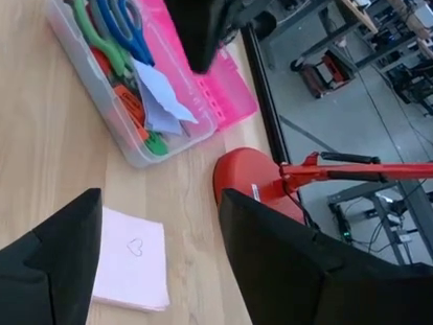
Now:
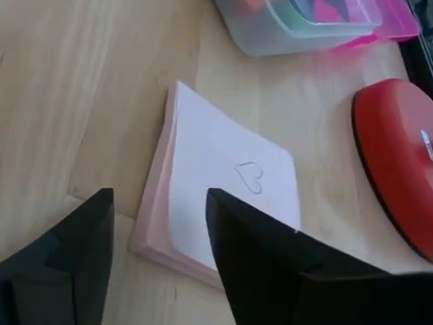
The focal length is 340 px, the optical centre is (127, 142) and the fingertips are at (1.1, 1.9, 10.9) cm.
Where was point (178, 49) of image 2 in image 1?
[94, 179]
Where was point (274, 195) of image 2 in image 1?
[149, 254]
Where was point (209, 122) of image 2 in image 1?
[112, 222]
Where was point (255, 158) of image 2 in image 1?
[138, 235]
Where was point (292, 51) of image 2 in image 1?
[163, 160]
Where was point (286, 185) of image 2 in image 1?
[157, 245]
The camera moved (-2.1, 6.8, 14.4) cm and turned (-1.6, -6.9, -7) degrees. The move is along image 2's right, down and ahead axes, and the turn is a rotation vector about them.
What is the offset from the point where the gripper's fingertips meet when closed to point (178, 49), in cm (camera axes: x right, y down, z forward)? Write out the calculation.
In image 1: (94, 179)
Lens distortion: small
Without the rotation = (94, 179) rotated by (1.6, 6.9, 7) degrees = (131, 167)
Parallax in y = 167 - 49 = 118 px
Pixels from centre = 167 - 142 = 25 px
Depth = (focal length * move down - pixels from centre * move ahead) / parallax = (340 * 6.8 - 25 * 14.4) / 118 = (2312 - 360) / 118 = 1952 / 118 = 16.5 cm
Right of the camera = (x - centre x) * depth / focal length = (178 - 127) * 16.5 / 340 = 2.5 cm
Down from the camera = (y - centre y) * depth / focal length = (49 - 142) * 16.5 / 340 = -4.5 cm
Offset = (right, down, depth) - fingertips = (2.5, -4.5, 16.5) - (1.1, 1.9, 10.9) = (1.4, -6.4, 5.6) cm
Between the fingers? no
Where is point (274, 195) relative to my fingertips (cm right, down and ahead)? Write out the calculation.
In image 1: (149, 254)
Lens distortion: small
Without the rotation = (149, 254) rotated by (1.6, 6.9, 7) degrees = (177, 249)
Parallax in x = 177 - 274 = -97 px
Pixels from centre = 177 - 127 = 50 px
Depth = (focal length * move right - pixels from centre * move ahead) / parallax = (340 * (-2.1) - 50 * 14.4) / (-97) = (-714 - 720) / (-97) = -1434 / (-97) = 14.8 cm
Right of the camera = (x - centre x) * depth / focal length = (274 - 127) * 14.8 / 340 = 6.4 cm
Down from the camera = (y - centre y) * depth / focal length = (195 - 142) * 14.8 / 340 = 2.3 cm
Offset = (right, down, depth) - fingertips = (6.4, 2.3, 14.8) - (1.1, 1.9, 10.9) = (5.3, 0.4, 3.9) cm
Between the fingers? no
